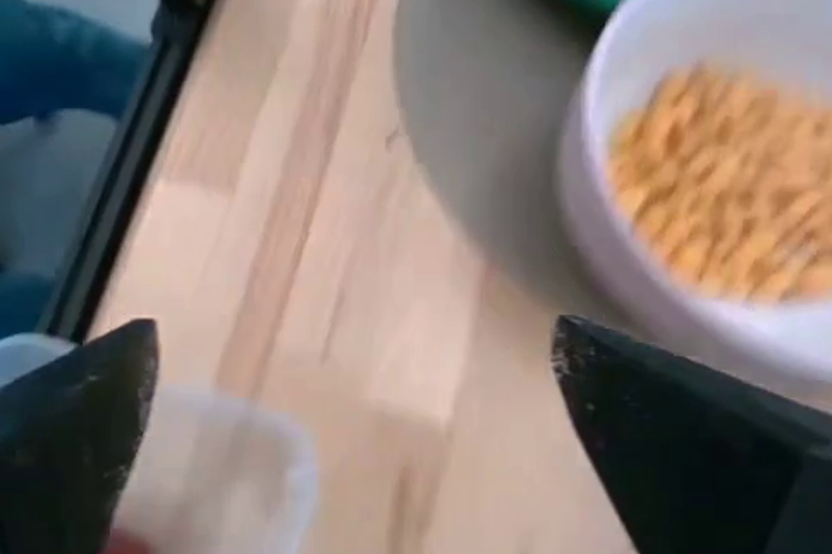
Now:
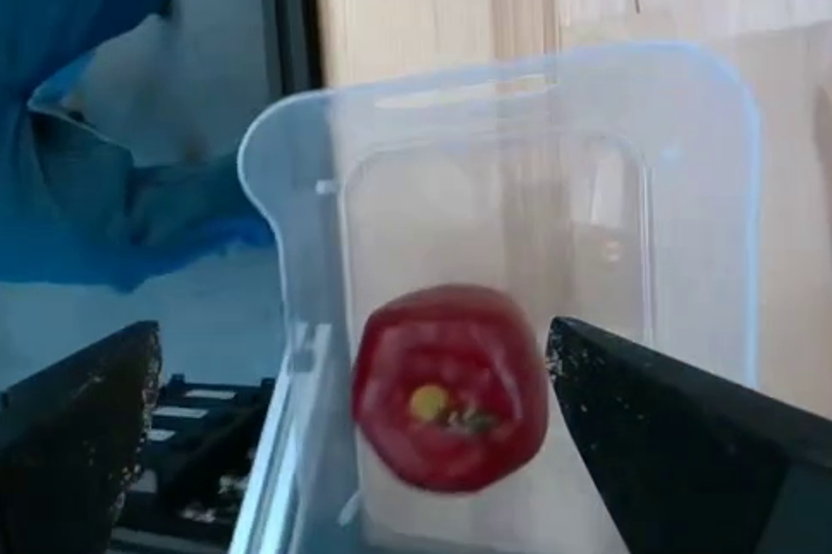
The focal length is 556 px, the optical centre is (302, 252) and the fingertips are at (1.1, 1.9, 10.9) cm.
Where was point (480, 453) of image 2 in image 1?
out of view
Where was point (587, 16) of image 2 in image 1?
[297, 342]
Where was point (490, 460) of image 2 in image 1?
out of view
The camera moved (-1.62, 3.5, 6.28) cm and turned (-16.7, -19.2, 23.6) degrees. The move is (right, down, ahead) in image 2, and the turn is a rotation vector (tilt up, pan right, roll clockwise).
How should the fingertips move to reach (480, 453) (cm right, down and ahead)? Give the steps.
Same point in image 1: out of view, so can't triangulate
Depth ≈ 16.4 cm
Right of the camera = (x − centre x) × depth / focal length = (480 − 302) × 16.4 / 556 = 5.3 cm
Down from the camera = (y − centre y) × depth / focal length = (453 − 252) × 16.4 / 556 = 5.9 cm
Offset = (right, down, depth) − fingertips = (5.3, 5.9, 16.4) − (1.1, 1.9, 10.9) = (4.2, 4.0, 5.5) cm
Between the fingers? no
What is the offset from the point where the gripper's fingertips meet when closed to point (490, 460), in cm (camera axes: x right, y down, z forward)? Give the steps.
Same point in image 1: out of view, so can't triangulate
Depth ≈ 16.4 cm
Right of the camera = (x − centre x) × depth / focal length = (490 − 302) × 16.4 / 556 = 5.5 cm
Down from the camera = (y − centre y) × depth / focal length = (460 − 252) × 16.4 / 556 = 6.1 cm
Offset = (right, down, depth) − fingertips = (5.5, 6.1, 16.4) − (1.1, 1.9, 10.9) = (4.4, 4.2, 5.5) cm
Between the fingers? no
